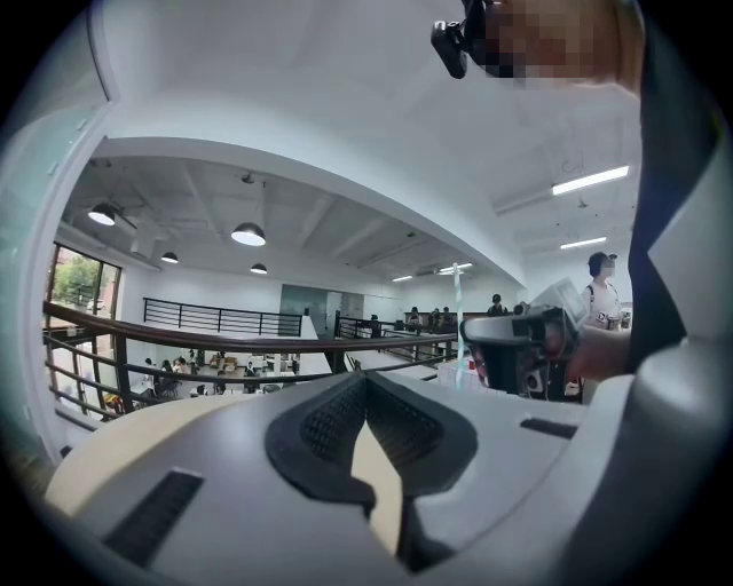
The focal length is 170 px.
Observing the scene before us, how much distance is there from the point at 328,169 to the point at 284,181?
274.8 cm

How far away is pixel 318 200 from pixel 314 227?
4.138 ft

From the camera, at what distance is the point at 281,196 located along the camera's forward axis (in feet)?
11.604

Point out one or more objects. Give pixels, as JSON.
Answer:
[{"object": "straw", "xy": [459, 321]}]

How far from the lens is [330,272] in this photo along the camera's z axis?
7271mm

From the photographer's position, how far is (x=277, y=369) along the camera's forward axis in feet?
21.639

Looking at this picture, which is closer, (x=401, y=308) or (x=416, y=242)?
(x=416, y=242)

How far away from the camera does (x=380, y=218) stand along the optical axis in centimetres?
430.7

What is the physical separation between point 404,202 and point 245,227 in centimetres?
224.5

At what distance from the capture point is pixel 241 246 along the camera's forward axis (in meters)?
5.577

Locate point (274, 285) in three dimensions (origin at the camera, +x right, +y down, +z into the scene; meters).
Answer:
(-3.670, -0.198, 6.469)

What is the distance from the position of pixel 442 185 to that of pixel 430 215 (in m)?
0.918

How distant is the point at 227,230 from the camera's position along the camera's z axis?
4.689 m

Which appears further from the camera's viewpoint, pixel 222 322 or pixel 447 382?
pixel 222 322

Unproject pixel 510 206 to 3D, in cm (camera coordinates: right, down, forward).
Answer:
(307.5, -179.4, 284.3)

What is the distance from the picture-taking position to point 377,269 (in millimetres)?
7381

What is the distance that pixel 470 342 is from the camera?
0.175m
